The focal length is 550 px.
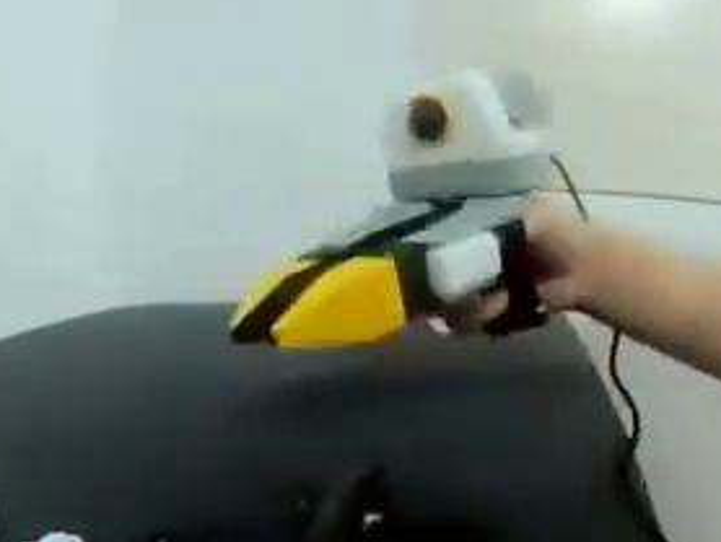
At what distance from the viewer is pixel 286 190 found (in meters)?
0.770

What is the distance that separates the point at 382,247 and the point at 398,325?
0.034 metres

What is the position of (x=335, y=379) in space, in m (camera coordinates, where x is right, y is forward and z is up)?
(-0.017, 0.356, -0.071)

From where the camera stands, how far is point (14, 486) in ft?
0.683

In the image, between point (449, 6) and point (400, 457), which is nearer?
point (400, 457)

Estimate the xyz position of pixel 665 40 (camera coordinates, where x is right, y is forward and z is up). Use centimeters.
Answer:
(39.9, 63.2, 34.2)

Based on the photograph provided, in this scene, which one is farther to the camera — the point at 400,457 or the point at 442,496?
the point at 400,457

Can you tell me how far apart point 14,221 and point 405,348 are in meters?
0.576

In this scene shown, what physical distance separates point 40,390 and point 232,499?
263 millimetres

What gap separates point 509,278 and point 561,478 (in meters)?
0.114

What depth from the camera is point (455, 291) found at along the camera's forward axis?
0.696ft

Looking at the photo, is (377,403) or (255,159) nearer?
(377,403)

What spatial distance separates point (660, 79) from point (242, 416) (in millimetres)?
679

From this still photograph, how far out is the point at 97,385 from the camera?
37.4 centimetres

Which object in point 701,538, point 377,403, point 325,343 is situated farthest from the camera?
point 701,538

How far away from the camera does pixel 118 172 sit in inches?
32.27

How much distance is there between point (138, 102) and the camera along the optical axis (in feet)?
2.613

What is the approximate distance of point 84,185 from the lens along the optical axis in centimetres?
77.4

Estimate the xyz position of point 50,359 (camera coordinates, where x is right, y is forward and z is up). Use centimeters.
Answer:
(-31.1, 48.0, -7.2)

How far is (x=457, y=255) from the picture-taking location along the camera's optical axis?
21.2cm

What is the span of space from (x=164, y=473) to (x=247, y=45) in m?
0.680

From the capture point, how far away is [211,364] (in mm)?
416

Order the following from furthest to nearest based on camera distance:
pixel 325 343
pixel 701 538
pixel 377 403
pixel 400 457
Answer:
pixel 701 538, pixel 377 403, pixel 400 457, pixel 325 343
